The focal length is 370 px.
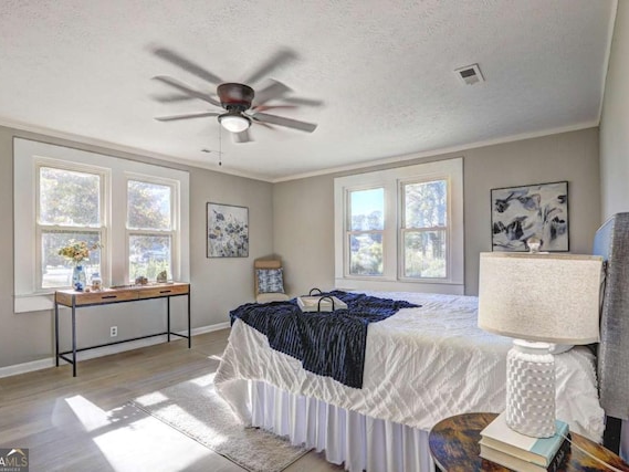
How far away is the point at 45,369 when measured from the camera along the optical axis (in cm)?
382

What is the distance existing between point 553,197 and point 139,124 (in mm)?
4402

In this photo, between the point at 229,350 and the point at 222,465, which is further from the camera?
the point at 229,350

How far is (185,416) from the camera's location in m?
2.76

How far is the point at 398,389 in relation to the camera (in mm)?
1894

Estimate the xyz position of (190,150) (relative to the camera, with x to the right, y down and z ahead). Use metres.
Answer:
(-1.59, -1.09, 4.73)

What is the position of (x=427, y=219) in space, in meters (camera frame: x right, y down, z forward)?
(1.50, -0.22, 4.94)

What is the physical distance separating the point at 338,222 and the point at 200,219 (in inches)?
81.6

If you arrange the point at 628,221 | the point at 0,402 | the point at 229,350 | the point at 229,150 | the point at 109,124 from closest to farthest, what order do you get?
1. the point at 628,221
2. the point at 229,350
3. the point at 0,402
4. the point at 109,124
5. the point at 229,150

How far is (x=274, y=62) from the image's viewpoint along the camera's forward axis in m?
2.50

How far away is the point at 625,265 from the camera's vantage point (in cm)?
122

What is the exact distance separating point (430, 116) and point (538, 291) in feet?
9.37

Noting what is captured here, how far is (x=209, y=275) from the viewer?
218 inches

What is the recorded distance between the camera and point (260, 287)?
609cm

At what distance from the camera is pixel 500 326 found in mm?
1120

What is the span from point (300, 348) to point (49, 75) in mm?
2646

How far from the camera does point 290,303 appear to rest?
2799mm

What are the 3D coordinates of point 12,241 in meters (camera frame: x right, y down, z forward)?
(-3.04, 0.06, 3.70)

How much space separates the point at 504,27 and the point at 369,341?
76.9 inches

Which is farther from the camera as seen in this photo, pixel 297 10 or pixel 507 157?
pixel 507 157

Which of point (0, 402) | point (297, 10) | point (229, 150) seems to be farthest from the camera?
point (229, 150)

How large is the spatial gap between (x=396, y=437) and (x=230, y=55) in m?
2.47

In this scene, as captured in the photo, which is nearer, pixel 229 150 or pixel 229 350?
pixel 229 350
